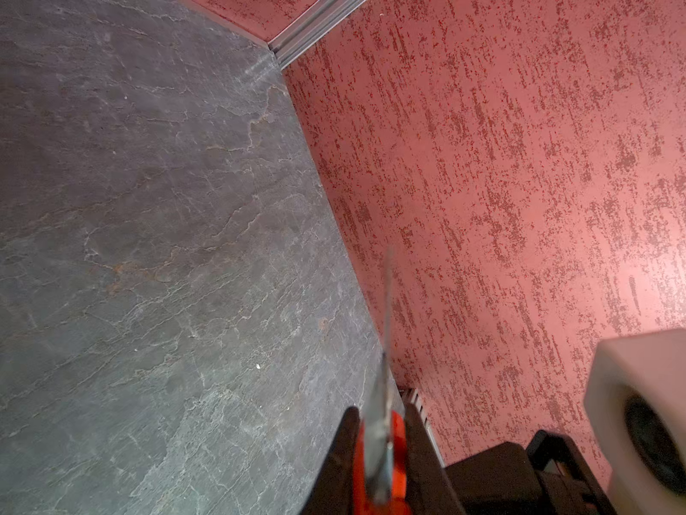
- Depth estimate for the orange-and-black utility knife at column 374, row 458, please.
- Approx. 6.9 cm
